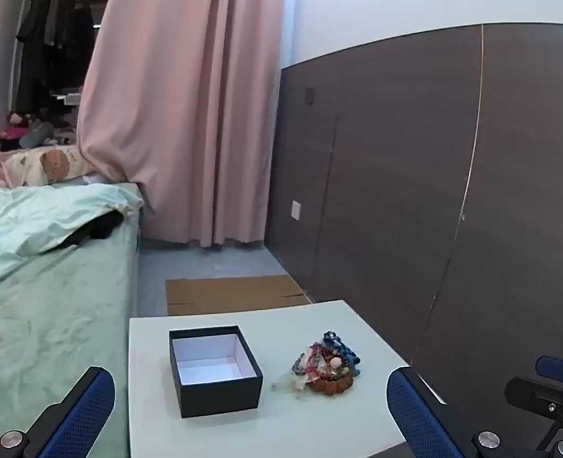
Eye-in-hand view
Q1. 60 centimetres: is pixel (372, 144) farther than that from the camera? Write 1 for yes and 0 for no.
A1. 1

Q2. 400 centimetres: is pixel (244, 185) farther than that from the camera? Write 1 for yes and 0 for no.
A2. 0

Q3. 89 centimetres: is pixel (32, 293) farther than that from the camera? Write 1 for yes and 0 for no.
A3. 0

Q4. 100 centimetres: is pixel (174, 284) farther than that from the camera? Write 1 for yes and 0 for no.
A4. 1

